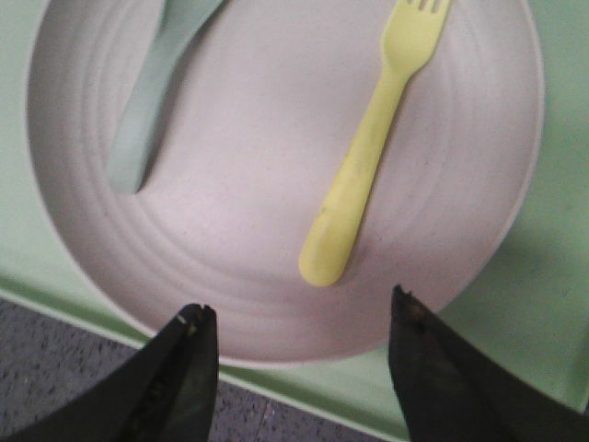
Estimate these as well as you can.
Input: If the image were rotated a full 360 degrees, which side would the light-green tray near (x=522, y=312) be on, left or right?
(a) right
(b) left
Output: a
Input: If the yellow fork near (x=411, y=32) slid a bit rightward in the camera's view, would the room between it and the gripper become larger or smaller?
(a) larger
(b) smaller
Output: a
